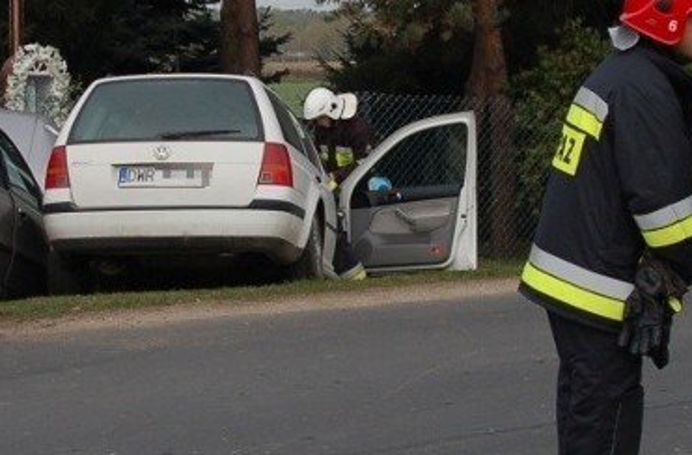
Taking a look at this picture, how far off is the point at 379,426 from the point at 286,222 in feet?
15.2

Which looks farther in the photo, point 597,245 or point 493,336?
point 493,336

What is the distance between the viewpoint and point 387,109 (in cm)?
2251

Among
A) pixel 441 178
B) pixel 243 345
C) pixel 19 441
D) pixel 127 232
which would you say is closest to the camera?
pixel 19 441

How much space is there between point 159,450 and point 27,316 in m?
4.14

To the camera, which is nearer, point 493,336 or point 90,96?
point 493,336

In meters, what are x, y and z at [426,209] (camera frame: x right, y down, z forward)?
(0.64, -0.14, 15.56)

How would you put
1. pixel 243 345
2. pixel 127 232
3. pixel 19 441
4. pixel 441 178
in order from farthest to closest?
pixel 441 178
pixel 127 232
pixel 243 345
pixel 19 441

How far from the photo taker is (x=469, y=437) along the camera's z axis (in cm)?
837

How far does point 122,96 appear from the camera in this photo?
528 inches

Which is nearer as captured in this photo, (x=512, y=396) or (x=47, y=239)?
(x=512, y=396)

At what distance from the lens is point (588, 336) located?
5.96 meters

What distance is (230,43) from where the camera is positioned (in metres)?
28.2

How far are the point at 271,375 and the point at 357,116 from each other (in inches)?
264

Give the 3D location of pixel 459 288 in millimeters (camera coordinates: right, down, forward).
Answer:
(818, 436, 14058)

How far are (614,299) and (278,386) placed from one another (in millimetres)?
3816

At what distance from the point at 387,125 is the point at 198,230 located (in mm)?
9646

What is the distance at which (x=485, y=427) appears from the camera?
28.2 ft

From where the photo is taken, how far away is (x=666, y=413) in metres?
8.99

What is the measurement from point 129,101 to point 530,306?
3091mm

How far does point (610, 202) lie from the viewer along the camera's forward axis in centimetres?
595

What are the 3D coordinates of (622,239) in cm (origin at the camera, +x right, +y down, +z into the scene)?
(84, 4, 595)

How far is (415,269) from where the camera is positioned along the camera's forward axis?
51.0 feet
